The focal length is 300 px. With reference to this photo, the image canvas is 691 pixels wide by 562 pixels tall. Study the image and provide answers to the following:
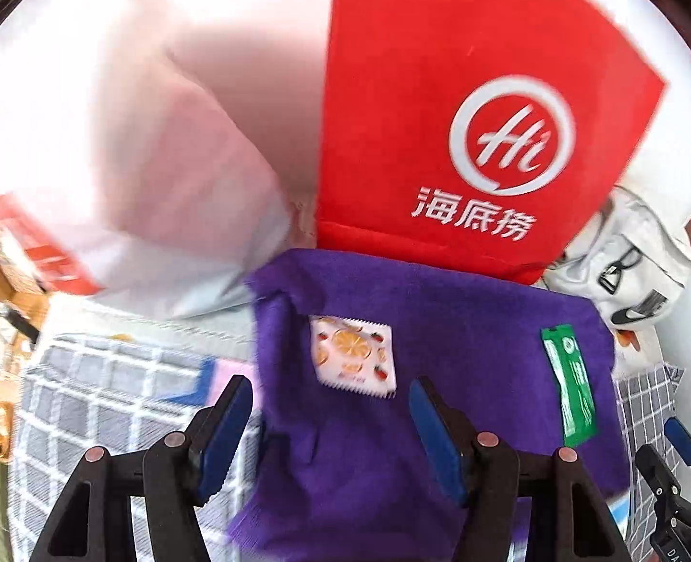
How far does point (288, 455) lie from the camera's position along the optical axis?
0.16m

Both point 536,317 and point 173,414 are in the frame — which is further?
point 536,317

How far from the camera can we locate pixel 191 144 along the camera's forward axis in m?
0.12

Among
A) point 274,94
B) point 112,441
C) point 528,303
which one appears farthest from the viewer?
point 528,303

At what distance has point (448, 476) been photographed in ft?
0.21

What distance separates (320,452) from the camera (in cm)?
16.8

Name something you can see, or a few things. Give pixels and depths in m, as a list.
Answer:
- flat green sachet [571, 380]: 0.222 m
- white plastic bag [119, 173]: 0.082 m
- red paper bag [470, 115]: 0.134 m
- purple towel [456, 318]: 0.241 m

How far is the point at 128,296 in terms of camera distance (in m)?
0.15

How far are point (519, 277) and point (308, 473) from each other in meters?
0.24

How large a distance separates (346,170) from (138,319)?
0.658ft

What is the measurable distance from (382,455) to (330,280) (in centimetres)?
13.2

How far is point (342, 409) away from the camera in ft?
0.60

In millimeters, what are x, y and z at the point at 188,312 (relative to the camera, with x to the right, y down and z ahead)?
(-113, 21, 191)

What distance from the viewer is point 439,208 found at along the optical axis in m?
0.19

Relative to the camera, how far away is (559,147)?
136 mm

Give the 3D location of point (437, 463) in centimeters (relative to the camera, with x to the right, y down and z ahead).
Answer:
(2.9, 5.5, 7.4)

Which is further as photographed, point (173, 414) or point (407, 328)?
point (407, 328)

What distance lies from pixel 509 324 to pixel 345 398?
0.566ft
